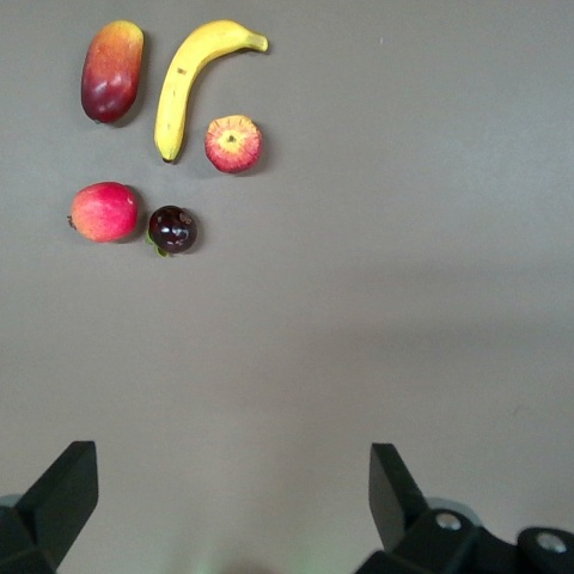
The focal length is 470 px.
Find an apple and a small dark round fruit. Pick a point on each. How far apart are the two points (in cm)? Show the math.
Apple: at (232, 136), depth ≈ 54.0 cm
Small dark round fruit: at (171, 224), depth ≈ 57.1 cm
Offset in the image plane ≈ 12.4 cm
Depth offset = 57.1 − 54.0 = 3.1 cm
Distance = √(offset in the image plane² + depth offset²) = √(12.4² + 3.1²) = 12.8 cm
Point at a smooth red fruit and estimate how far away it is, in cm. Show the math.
Location: (105, 208)
Edge pixels: (71, 212), (136, 212)
Span in the image = 136 − 71 = 65 px
Actual span ≈ 7.8 cm
Depth = focal length × actual span ÷ span in the image = 470 × 7.8 ÷ 65 = 56.4 cm
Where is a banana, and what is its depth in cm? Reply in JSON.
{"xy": [217, 38], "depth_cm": 55.2}
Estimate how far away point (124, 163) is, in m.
0.611
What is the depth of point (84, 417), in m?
0.670
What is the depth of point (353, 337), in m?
0.637
